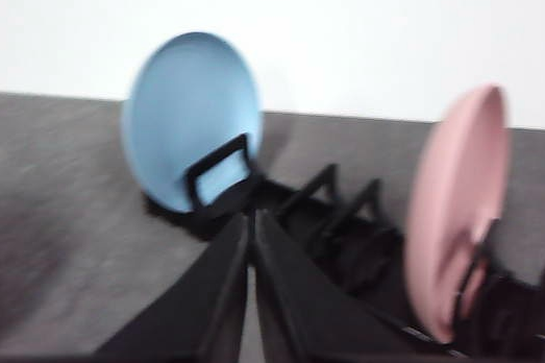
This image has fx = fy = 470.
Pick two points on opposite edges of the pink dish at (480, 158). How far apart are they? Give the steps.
Physical size ≈ 17.3 cm
Edge pixels: (422, 322), (488, 84)
Size in pixels = sqrt((488 - 422)^2 + (322 - 84)^2) = 247 px
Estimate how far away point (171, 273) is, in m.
0.467
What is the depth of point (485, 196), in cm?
44.0
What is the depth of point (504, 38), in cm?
66.5
